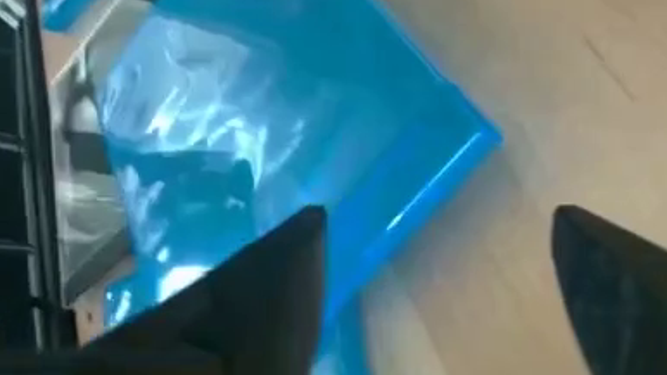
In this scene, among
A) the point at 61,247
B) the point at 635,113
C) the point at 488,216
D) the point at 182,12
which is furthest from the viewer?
the point at 61,247

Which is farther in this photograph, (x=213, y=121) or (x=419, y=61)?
(x=213, y=121)

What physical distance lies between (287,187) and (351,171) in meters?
0.029

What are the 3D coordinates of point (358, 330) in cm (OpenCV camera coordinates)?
(0.8, 4.4, 17.7)

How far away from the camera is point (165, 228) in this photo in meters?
0.227

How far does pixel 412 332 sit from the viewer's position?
16.3cm

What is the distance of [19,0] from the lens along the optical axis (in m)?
0.442

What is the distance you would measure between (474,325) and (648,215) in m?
0.053

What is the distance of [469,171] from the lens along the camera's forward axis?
0.157 meters

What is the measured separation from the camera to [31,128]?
0.391m

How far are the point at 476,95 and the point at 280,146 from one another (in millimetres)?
67

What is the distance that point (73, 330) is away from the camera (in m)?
0.311

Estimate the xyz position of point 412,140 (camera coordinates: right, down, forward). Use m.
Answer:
(0.021, -0.013, 0.149)

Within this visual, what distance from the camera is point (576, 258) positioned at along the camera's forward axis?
0.092 meters

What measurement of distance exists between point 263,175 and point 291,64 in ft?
0.127

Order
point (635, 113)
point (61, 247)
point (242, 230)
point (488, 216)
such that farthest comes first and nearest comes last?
point (61, 247), point (242, 230), point (488, 216), point (635, 113)

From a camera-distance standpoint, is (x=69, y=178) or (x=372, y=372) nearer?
(x=372, y=372)

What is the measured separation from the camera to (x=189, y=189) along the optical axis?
0.221 metres

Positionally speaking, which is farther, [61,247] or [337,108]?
[61,247]

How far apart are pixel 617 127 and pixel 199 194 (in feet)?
0.485

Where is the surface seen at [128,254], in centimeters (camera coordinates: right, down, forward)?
(-9.4, 3.1, 27.5)

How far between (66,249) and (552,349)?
26.4cm

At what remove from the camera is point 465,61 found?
0.163m
